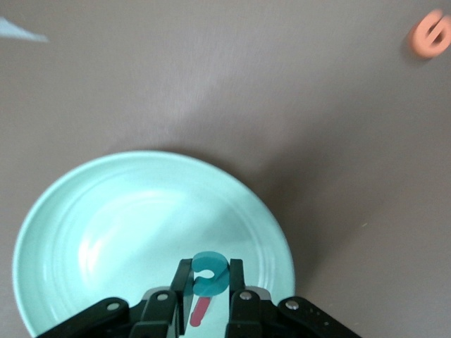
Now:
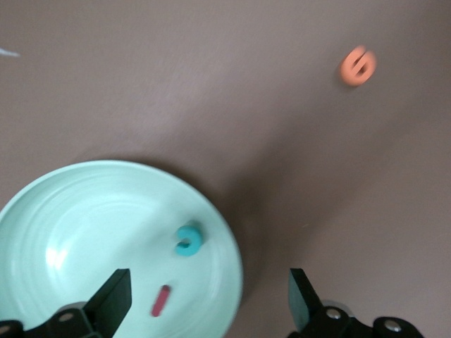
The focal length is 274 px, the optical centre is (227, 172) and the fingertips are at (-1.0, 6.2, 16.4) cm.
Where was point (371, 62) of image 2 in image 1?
[449, 28]
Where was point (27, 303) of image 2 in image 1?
[59, 308]
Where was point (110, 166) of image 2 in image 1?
[144, 158]
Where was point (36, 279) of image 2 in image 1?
[68, 282]
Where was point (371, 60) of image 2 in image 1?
[449, 26]
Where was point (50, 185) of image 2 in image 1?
[82, 181]
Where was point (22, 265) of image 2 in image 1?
[53, 267]
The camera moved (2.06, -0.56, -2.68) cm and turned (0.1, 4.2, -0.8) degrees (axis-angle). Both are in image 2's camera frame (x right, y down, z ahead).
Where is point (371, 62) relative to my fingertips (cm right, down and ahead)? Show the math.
Match in image 1: (449, 28)
Lens distortion: small
With the camera's turn undone = (449, 28) rotated by (-0.1, -4.2, 0.8) degrees = (419, 39)
Shift in x = 419 − 371 = 48 px
Pixels from centre = 419 − 227 = 192 px
Depth = (focal length × move right − pixels from centre × move ahead) / shift = (274 × 2.06 − 192 × (-2.68)) / 48 = (564.44 − (-514.56)) / 48 = 1079 / 48 = 22.5 cm
Right of the camera ≈ 11.9 cm
Down from the camera ≈ -9.2 cm
Offset = (right, down, depth) − fingertips = (11.9, -9.2, 22.5) − (-1.0, 6.2, 16.4) = (12.9, -15.4, 6.1) cm
Is that point where the fingertips would close? no
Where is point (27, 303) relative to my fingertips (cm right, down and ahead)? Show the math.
Match in image 1: (59, 308)
Lens distortion: small
With the camera's turn undone = (59, 308) rotated by (-0.1, -4.2, 0.8) degrees = (28, 313)
Shift in y = 313 − 303 = 10 px
Pixels from centre = 313 − 172 = 141 px
Depth = (focal length × move down − pixels from centre × move ahead) / shift = (274 × (-0.56) − 141 × (-2.68)) / 10 = (-153.44 − (-377.88)) / 10 = 224.44 / 10 = 22.4 cm
Right of the camera ≈ -16.6 cm
Down from the camera ≈ 10.9 cm
Offset = (right, down, depth) − fingertips = (-16.6, 10.9, 22.4) − (-1.0, 6.2, 16.4) = (-15.6, 4.7, 6.0) cm
Is that point where the fingertips would close? no
